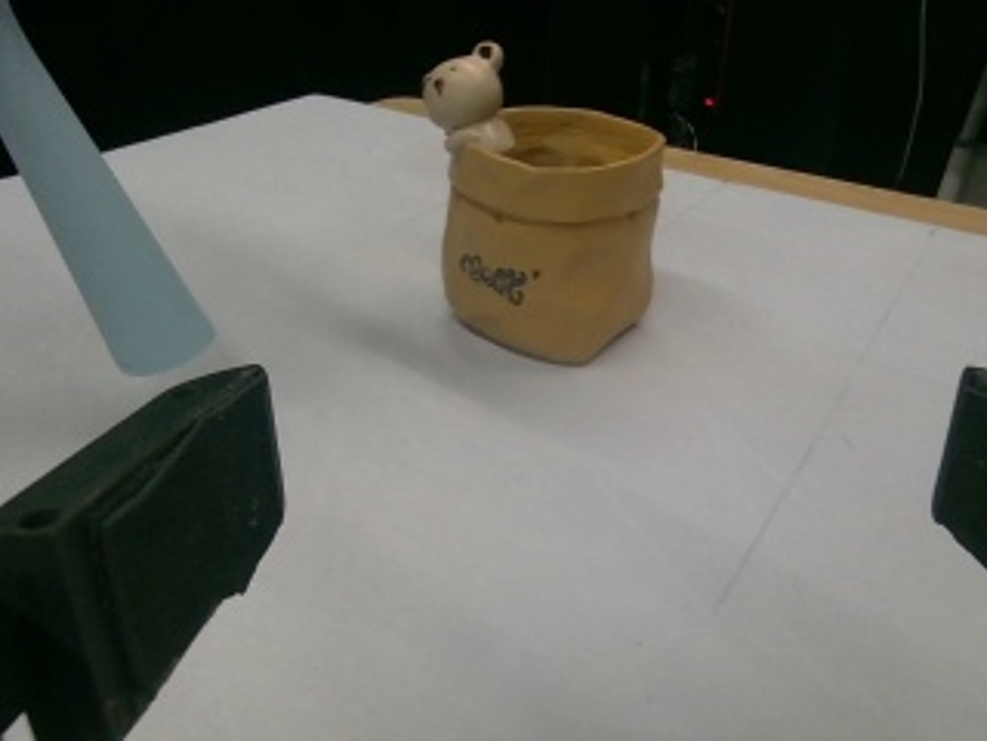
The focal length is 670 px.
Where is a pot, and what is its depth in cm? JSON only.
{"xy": [553, 233], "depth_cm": 22.5}
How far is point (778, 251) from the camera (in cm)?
33.4
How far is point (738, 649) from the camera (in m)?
0.160
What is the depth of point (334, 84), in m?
1.352
